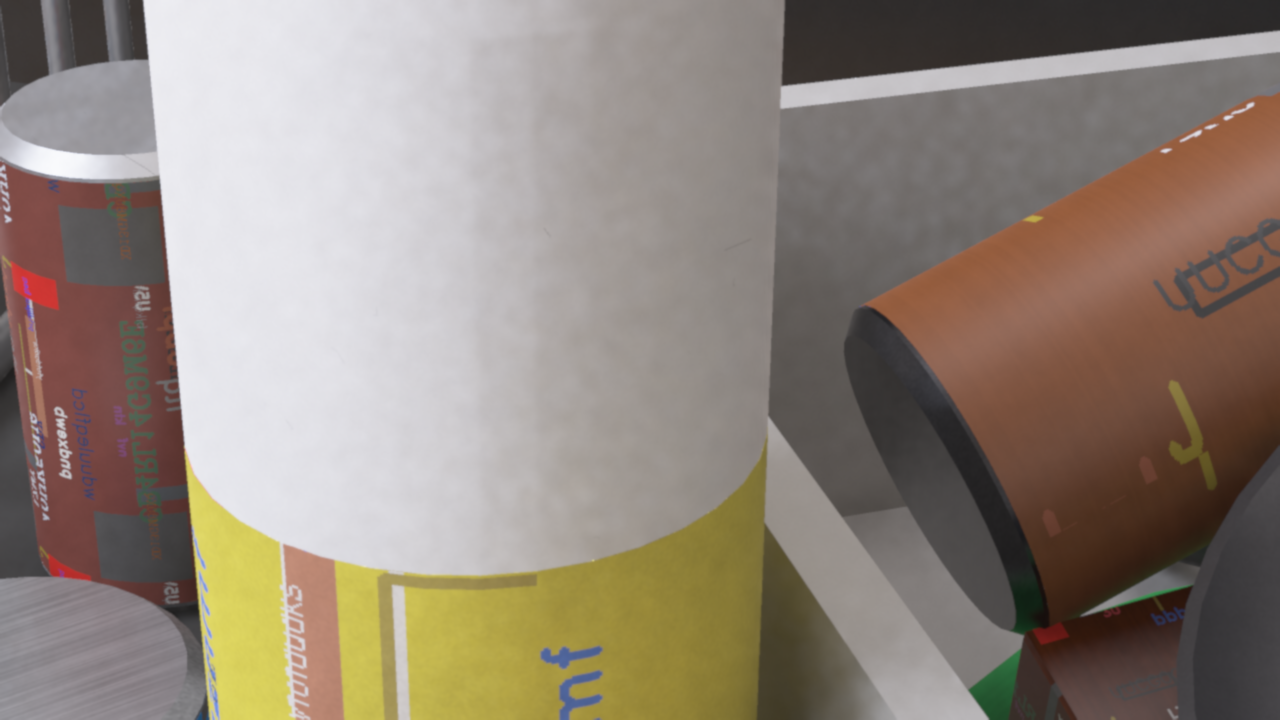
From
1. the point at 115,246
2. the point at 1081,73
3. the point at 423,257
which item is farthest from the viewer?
the point at 1081,73

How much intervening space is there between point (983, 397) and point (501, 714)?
13.9 cm

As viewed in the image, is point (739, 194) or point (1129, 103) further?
point (1129, 103)

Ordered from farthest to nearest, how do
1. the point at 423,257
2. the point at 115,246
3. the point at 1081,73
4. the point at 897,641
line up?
the point at 1081,73 → the point at 115,246 → the point at 897,641 → the point at 423,257

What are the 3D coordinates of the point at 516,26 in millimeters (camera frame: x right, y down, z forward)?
(-15, -40, 291)

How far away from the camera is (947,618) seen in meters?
0.587

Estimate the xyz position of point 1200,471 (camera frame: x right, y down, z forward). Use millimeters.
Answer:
(104, 21, 448)

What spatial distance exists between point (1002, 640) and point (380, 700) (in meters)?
0.271

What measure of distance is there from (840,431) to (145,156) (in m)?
0.191

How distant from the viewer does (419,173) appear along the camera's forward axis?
0.299 metres

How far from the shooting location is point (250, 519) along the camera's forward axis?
0.337 m

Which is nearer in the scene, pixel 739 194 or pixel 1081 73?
pixel 739 194

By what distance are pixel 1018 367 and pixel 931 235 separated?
0.509 ft

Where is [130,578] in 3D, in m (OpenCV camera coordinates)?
(-0.123, 0.053, 0.582)

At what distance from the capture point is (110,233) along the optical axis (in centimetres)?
53.8

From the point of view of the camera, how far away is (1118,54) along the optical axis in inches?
23.58

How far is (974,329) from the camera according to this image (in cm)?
44.9

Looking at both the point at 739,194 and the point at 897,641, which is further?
the point at 897,641

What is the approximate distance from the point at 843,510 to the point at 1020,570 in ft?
0.593

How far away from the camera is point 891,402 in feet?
1.539

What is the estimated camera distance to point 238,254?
0.316m

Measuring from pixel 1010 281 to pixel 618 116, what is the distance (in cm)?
17.1

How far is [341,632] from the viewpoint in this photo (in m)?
0.336
